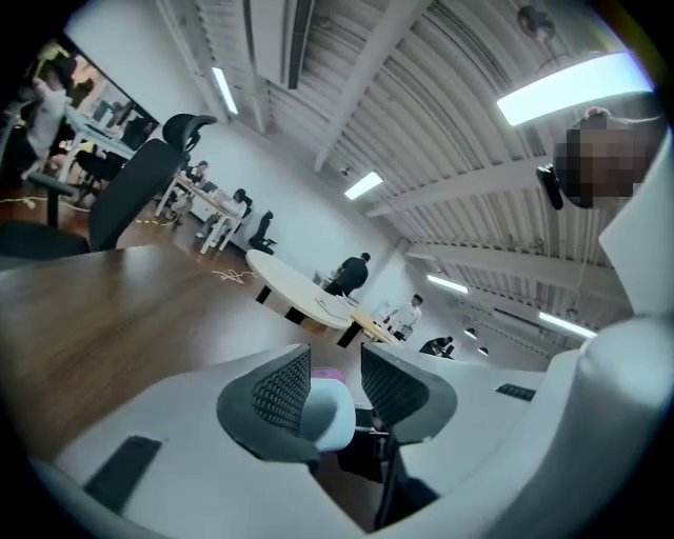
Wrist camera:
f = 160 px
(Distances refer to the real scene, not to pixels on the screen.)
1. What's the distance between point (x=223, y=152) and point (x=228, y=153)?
0.11 meters
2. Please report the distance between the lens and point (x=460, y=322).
4.52 meters
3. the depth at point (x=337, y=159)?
2.94 meters
